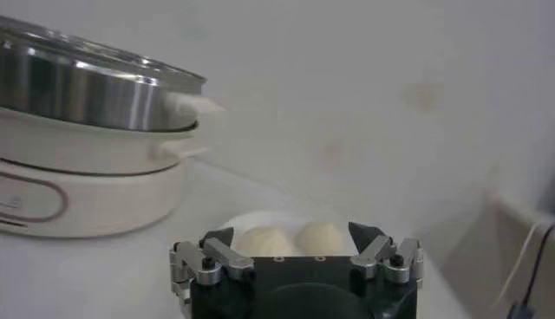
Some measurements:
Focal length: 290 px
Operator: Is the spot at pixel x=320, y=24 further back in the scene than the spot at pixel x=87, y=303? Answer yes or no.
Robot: yes
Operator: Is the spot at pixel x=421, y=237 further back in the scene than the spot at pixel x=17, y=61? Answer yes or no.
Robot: yes
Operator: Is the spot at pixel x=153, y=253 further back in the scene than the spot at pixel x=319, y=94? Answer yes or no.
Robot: no
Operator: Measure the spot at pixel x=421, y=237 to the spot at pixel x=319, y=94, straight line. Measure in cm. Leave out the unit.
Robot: 42.0
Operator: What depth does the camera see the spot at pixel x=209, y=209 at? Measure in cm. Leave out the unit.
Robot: 54.9
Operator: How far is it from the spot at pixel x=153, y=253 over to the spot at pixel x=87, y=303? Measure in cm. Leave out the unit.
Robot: 10.5
